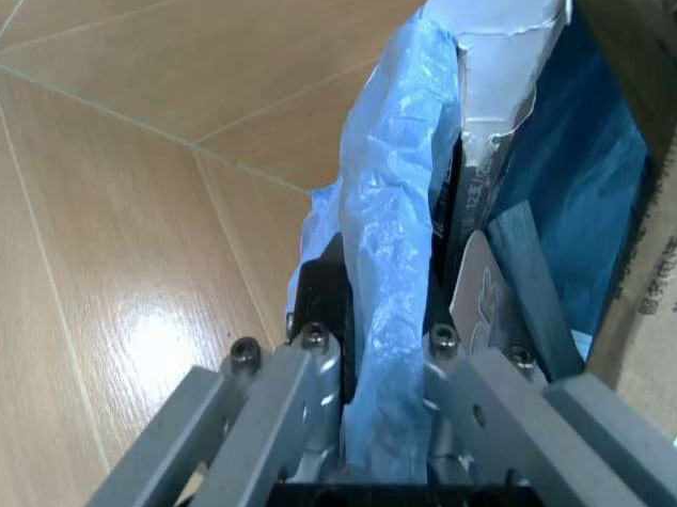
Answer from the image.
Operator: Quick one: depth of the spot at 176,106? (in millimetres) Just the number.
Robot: 340
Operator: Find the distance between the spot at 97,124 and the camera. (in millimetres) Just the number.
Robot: 318
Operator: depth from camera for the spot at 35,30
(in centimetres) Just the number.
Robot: 33.0
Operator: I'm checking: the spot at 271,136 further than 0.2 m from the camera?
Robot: Yes
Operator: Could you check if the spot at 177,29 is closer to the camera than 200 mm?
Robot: No
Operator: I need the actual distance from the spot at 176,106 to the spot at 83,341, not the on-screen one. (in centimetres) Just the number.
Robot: 18.1
